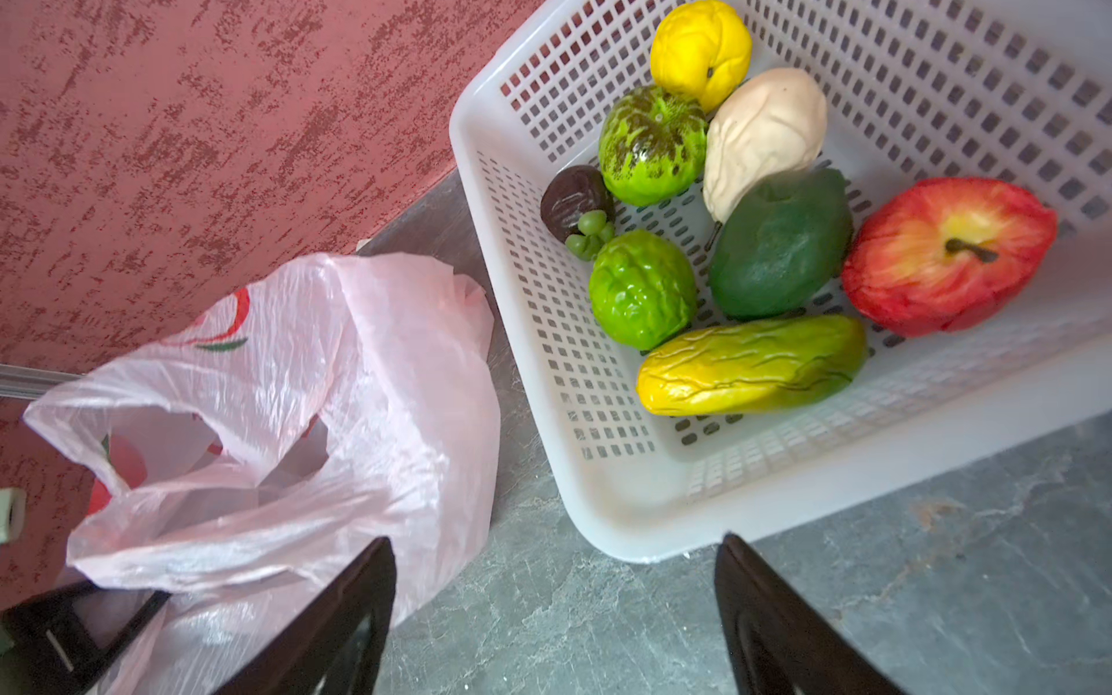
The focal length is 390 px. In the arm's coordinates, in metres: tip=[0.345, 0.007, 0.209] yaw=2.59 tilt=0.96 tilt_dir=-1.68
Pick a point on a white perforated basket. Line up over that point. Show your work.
White perforated basket: pixel (607, 504)
Where the gripper would land: (656, 532)
Gap right in the picture ~ -0.024 m
Gap up in the picture ~ 0.010 m
Picture right, in the arm's axes = (cos(yaw), sin(yaw)) = (cos(2.59), sin(2.59)) = (-0.852, 0.524)
Picture up, in the arm's axes = (-sin(yaw), cos(yaw)) = (-0.524, -0.852)
Move = gap right * picture right + gap up * picture up = -0.024 * (-0.852, 0.524) + 0.010 * (-0.524, -0.852) = (0.015, -0.021) m
New position = tip + move = (0.345, 0.007) + (0.015, -0.021) = (0.360, -0.014) m
Distance to move = sqrt(0.015**2 + (-0.021)**2) = 0.026 m
Lined up before the move (within 0.02 m)? 0.026 >= 0.02, so no
